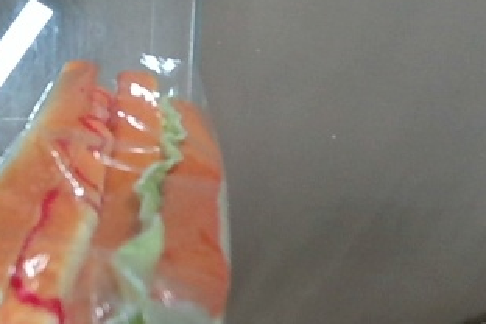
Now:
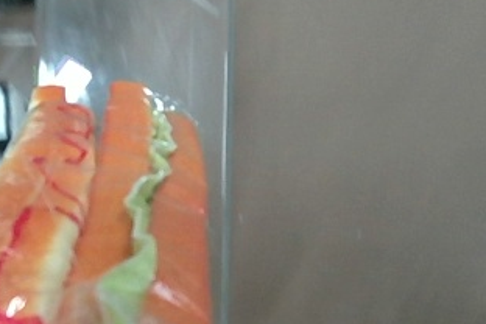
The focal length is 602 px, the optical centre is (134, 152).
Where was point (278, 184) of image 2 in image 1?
[249, 81]
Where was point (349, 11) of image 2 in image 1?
out of view
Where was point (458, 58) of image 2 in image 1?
out of view
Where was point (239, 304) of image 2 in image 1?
hidden
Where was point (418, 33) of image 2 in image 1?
out of view
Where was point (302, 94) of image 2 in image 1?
out of view
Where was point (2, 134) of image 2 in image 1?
out of view
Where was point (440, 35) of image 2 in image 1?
out of view
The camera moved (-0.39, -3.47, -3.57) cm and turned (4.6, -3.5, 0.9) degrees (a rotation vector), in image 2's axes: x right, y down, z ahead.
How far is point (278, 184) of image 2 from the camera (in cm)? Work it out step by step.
Same point in image 1: (249, 81)
Lens distortion: small
Corrected for the turn = (249, 81) rotated by (-4.6, 3.5, -0.9) degrees = (286, 127)
Disparity in y = 127 - 184 = -57 px
Pixels from centre = 127 - 152 = -25 px
Depth = (focal length × move down - pixels from centre × move ahead) / disparity = (602 × (-3.47) - (-25) × (-3.57)) / (-57) = (-2088.94 - 89.25) / (-57) = -2178.19 / (-57) = 38.2 cm
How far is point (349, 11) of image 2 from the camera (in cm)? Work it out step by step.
Same point in image 1: out of view, so can't triangulate
Depth ≈ 38.2 cm
